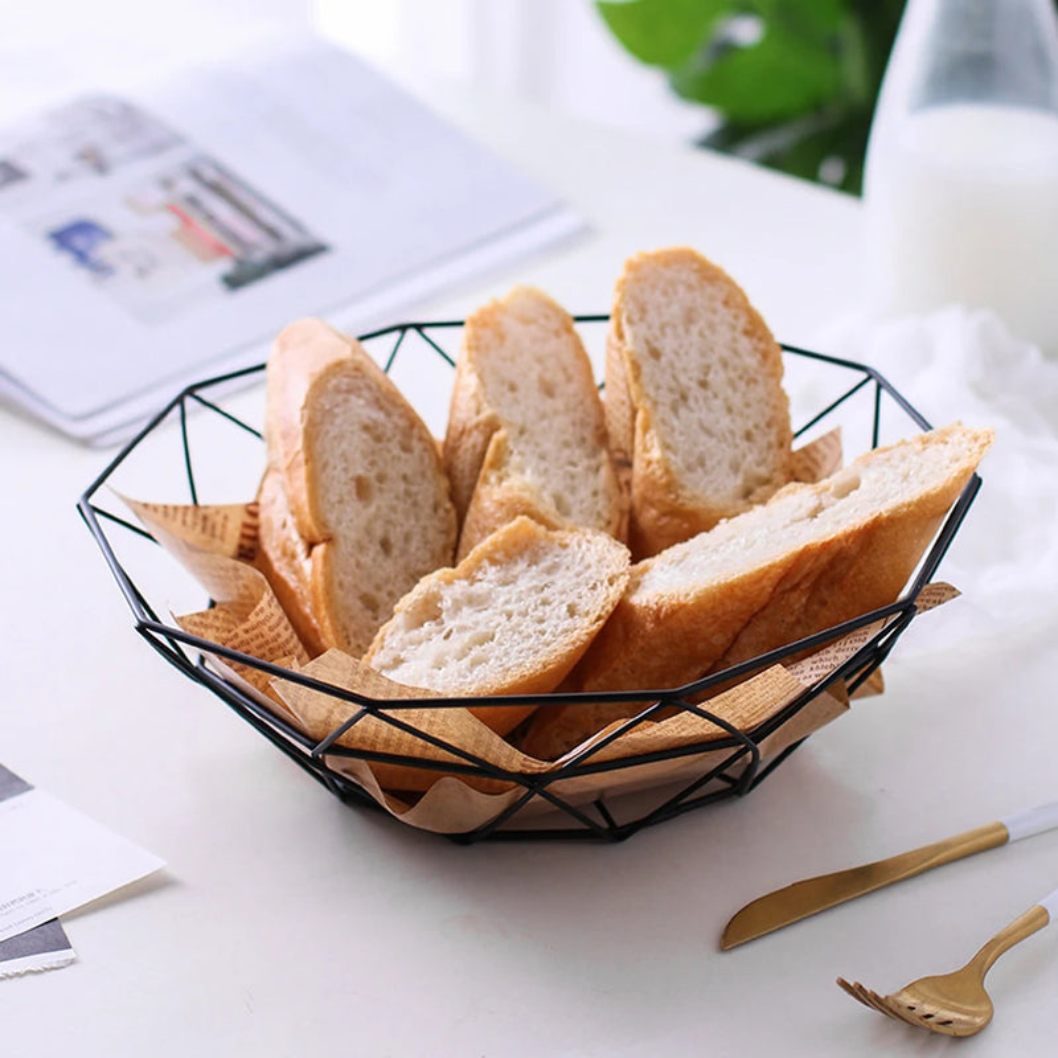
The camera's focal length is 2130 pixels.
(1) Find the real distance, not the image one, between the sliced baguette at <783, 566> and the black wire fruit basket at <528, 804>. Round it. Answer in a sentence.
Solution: The distance is about 10 centimetres.
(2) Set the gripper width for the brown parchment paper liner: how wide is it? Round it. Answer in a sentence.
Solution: My estimate is 19 centimetres.
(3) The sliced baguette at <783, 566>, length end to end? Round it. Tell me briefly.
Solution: About 15 centimetres.
